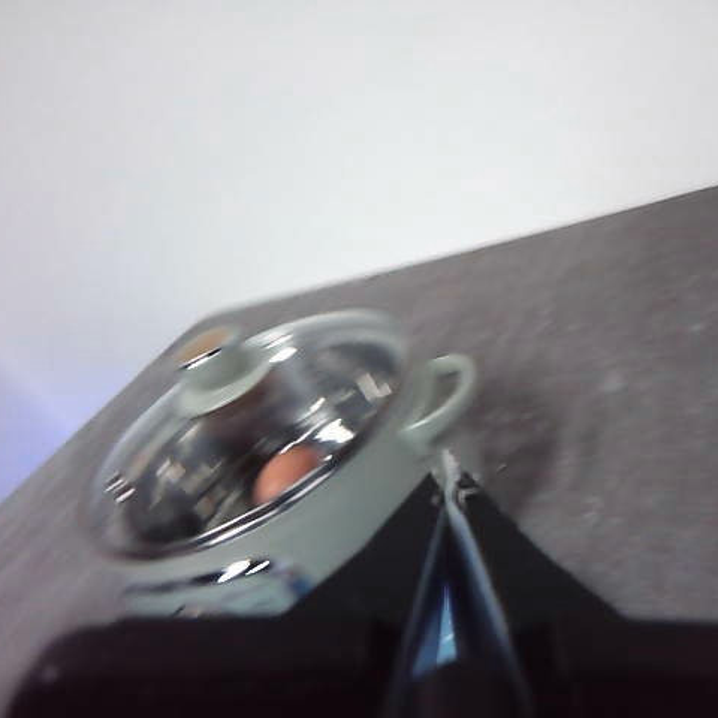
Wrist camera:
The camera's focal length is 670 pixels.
**Question:** In image terms, is the lid left of the end effector? Yes or no?
**Answer:** Yes.

**Question:** If we only count the gripper's forward direction, how far is the lid from the fingertips?
**Answer:** 12.4 inches.

**Question:** In image terms, is the brown egg left of the end effector? Yes or no?
**Answer:** Yes.

**Question:** What advance is still needed to bring the fingertips level with the brown egg?
**Answer:** 12.0 inches.

